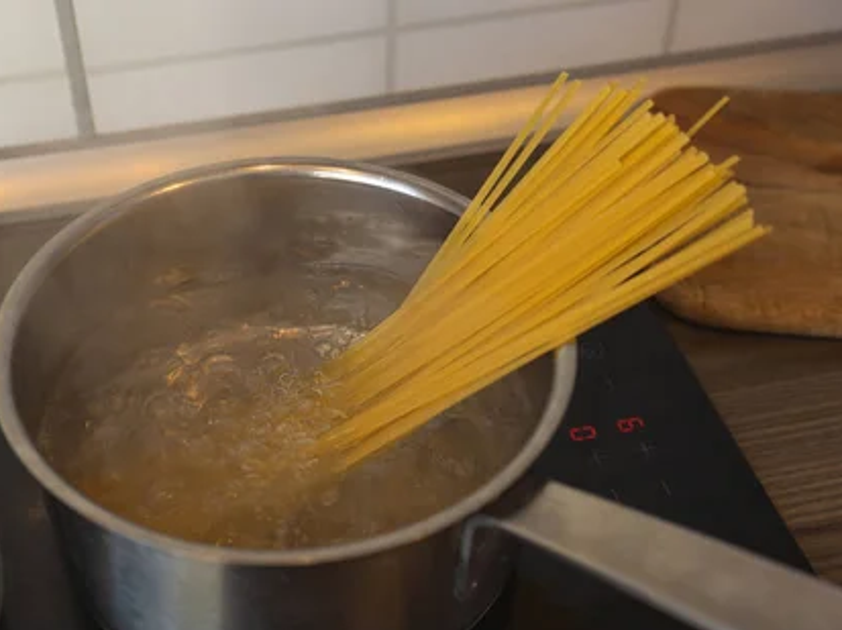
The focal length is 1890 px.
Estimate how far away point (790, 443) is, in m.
0.63
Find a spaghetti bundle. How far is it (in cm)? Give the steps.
Position in the image: (543, 259)
Edges: (319, 447), (722, 105)
Size in pixels = √((722 − 319)² + (447 − 105)²) = 529 px
Physical size ≈ 15.2 cm
Distance from the camera = focal length × physical size / size in pixels = 1890 × 15.2 / 529 = 54.3 cm
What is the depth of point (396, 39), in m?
0.70
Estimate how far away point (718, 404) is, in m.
0.64
